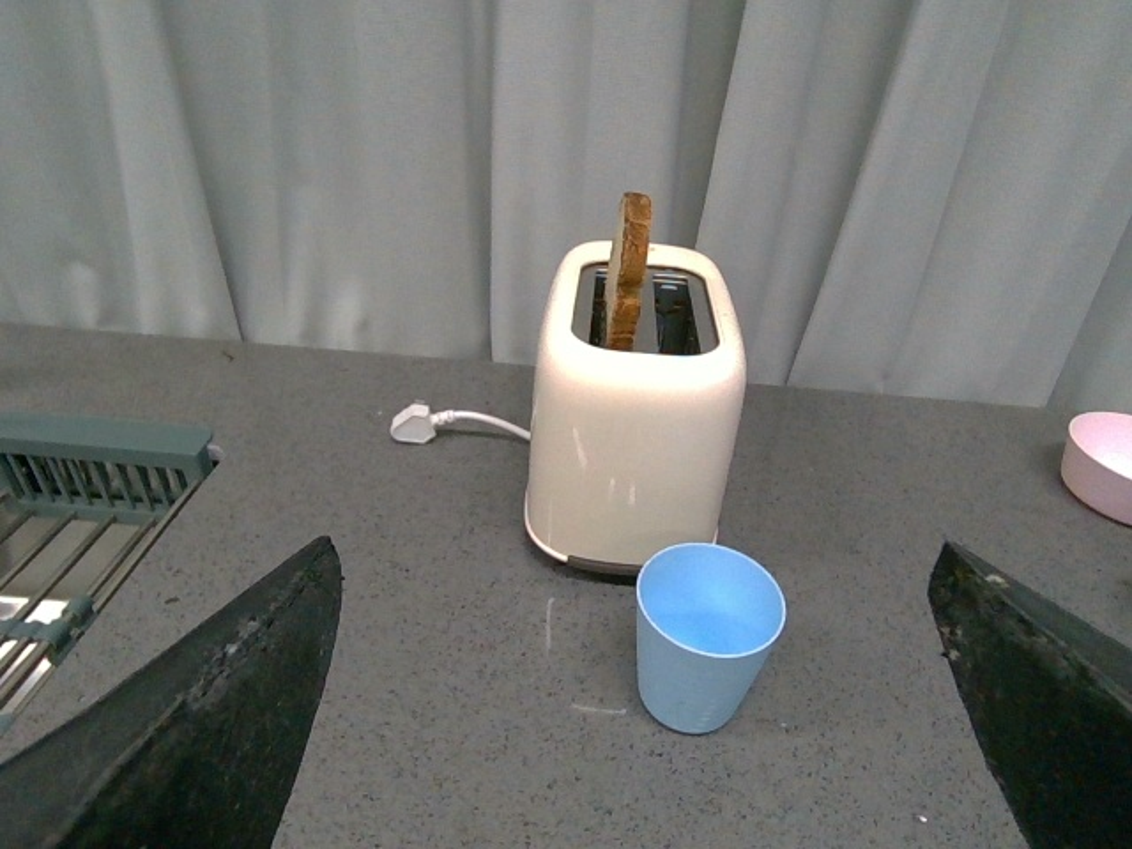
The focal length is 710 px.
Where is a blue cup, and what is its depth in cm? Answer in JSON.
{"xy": [710, 605], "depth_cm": 41.5}
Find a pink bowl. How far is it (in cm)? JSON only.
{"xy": [1099, 446], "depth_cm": 62.9}
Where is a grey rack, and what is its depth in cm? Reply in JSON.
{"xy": [96, 487], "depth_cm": 60.4}
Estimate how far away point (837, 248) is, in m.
0.622
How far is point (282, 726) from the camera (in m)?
0.083
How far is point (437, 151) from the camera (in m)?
0.628
